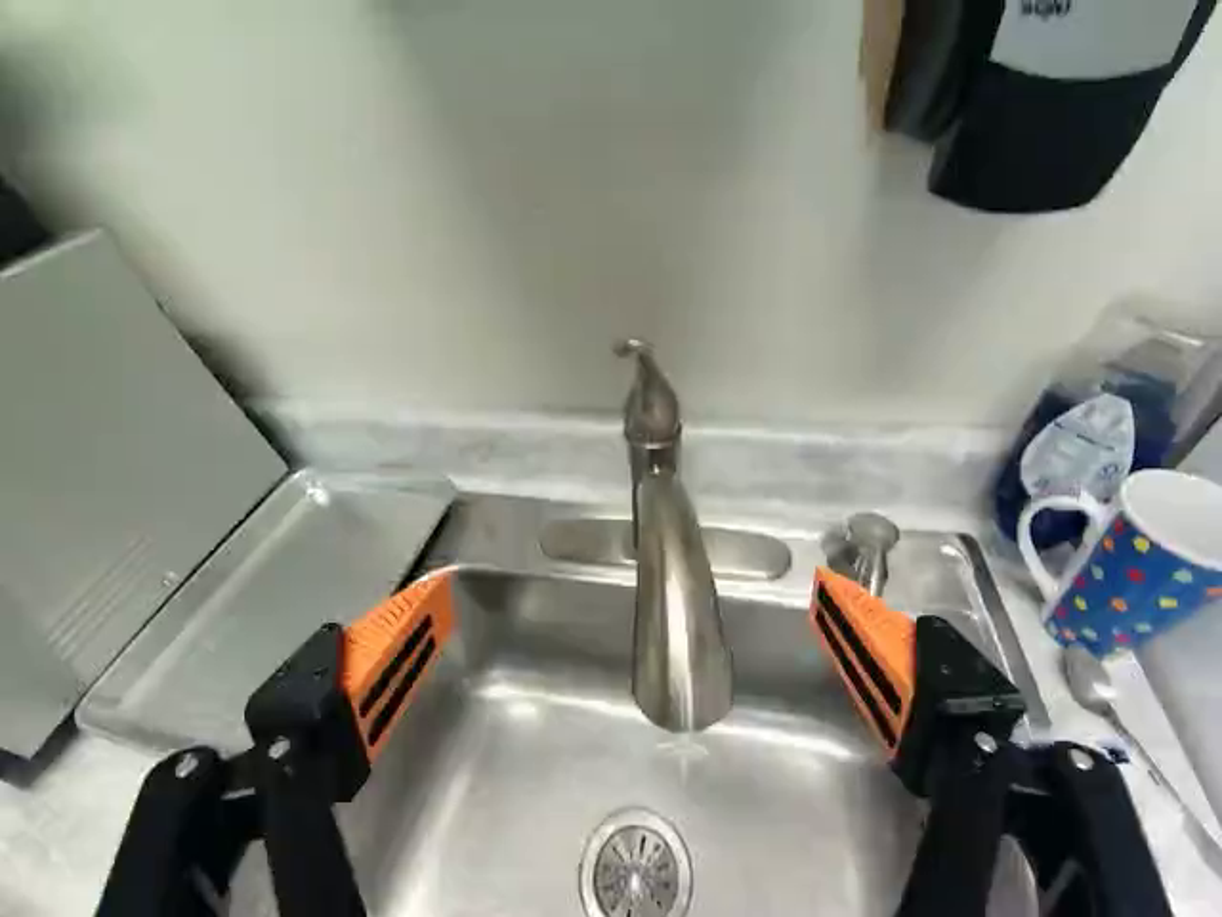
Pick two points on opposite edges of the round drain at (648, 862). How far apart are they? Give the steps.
Actual span ≈ 11.3 cm
Opposite edges: (581, 862), (690, 862)
Span in the image = 690 − 581 = 109 px
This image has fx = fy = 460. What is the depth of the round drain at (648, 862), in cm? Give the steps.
Depth = focal length × actual span / span in the image = 460 × 11.3 / 109 = 47.7 cm
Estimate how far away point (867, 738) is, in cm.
48.2
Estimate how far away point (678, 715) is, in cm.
20.4
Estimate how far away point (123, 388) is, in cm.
40.6
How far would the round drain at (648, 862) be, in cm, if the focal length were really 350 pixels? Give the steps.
Depth = focal length × actual span / span in the image = 350 × 11.3 / 109 = 36.3 cm
